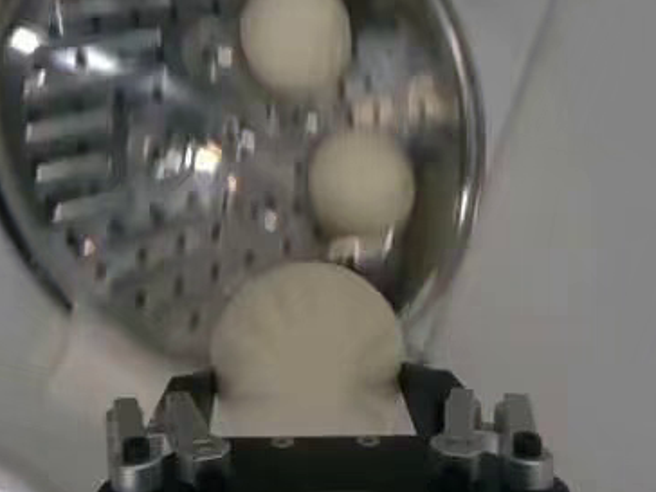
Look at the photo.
The spot at pixel x=629, y=190 — depth? A rough figure will do. Tell me briefly.

56 cm or so.

what is distance between the spot at pixel x=629, y=190 and the spot at pixel x=267, y=473
A rough figure will do. Tell me briefly.

Best guess: 51 cm.

Can you tell me which is farther away, the spot at pixel x=260, y=323 or the spot at pixel x=647, y=202? Tell me briefly.

The spot at pixel x=647, y=202.

The spot at pixel x=74, y=400 closer than the spot at pixel x=629, y=406?

Yep.

